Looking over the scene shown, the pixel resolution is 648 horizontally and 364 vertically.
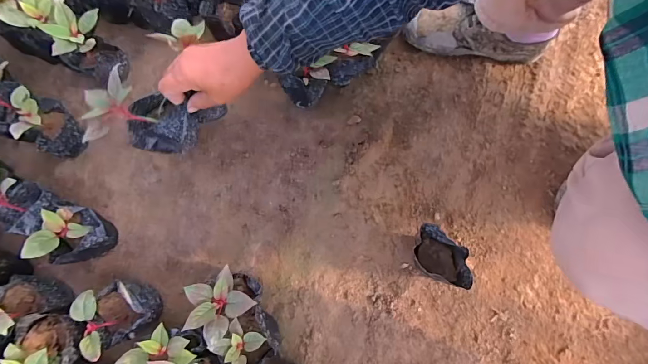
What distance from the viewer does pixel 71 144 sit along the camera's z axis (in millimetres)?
525

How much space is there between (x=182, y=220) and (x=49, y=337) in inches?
8.47

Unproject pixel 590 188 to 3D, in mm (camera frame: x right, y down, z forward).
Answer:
(225, 5, 282)

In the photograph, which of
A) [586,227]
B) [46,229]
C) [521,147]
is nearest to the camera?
[586,227]

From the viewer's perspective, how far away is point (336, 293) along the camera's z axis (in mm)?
510

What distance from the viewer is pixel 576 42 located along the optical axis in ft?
2.05

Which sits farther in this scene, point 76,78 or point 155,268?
point 76,78

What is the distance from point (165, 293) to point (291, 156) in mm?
287

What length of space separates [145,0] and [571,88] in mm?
759

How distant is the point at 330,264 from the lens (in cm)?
51.8

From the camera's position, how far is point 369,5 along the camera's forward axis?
0.34m

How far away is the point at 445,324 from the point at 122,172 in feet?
1.84

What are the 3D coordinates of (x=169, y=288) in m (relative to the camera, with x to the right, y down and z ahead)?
(-0.234, 0.161, 0.506)

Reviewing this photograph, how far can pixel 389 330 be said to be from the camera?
499 millimetres

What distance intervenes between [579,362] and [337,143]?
48.2 centimetres

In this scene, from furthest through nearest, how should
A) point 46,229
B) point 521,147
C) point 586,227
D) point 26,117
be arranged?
1. point 521,147
2. point 26,117
3. point 46,229
4. point 586,227

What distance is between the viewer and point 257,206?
1.770ft

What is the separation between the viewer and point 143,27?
24.71 inches

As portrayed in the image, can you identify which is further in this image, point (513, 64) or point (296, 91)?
point (513, 64)

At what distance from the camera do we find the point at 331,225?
0.54 meters

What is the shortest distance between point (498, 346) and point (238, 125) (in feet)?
1.73

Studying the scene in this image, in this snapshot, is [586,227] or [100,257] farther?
[100,257]

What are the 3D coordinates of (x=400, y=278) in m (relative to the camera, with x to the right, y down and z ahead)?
(0.117, 0.147, 0.509)
